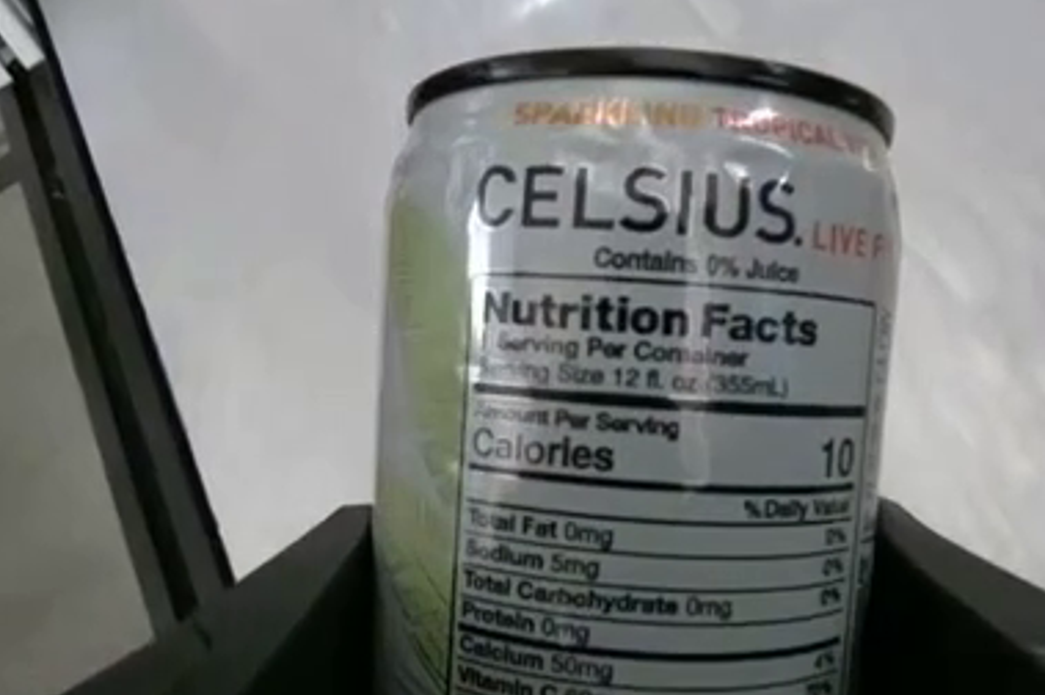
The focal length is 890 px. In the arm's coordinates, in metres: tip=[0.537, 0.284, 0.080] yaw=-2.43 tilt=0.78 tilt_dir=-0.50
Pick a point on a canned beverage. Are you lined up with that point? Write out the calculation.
Canned beverage: at (627, 456)
Where the gripper would land if lowered vertically: (626, 551)
Gap right in the image ≈ 0.008 m
Gap up in the image ≈ 0.001 m
Image right, in the arm's axes = (cos(yaw), sin(yaw)) = (cos(-2.43), sin(-2.43)) = (-0.757, -0.653)
Image up, in the arm's axes = (-sin(yaw), cos(yaw)) = (0.653, -0.757)
Move = gap right × image right + gap up × image up = 0.008 × (-0.757, -0.653) + 0.001 × (0.653, -0.757) = (-0.005, -0.006) m
Target = tip + move = (0.537, 0.284) + (-0.005, -0.006) = (0.532, 0.278) m
Distance to move = √((-0.005)² + (-0.006)²) = 0.008 m
Lined up (within 0.02 m)? 0.008 < 0.02, so yes
